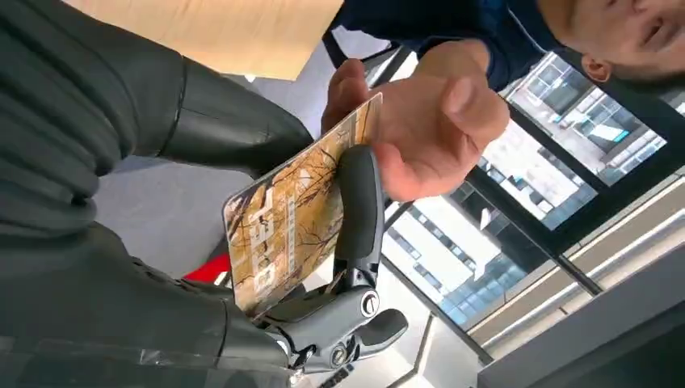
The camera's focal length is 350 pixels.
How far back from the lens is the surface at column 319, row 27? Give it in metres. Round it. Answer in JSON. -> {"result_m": 0.5}
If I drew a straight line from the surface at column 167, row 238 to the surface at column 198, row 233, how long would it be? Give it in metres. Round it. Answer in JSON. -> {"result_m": 0.3}
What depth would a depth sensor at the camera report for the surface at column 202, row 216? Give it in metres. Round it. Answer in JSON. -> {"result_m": 2.5}
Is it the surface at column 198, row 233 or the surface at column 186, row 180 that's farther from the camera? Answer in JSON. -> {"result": "surface at column 198, row 233"}
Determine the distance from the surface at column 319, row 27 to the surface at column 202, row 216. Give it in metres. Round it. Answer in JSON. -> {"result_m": 2.2}
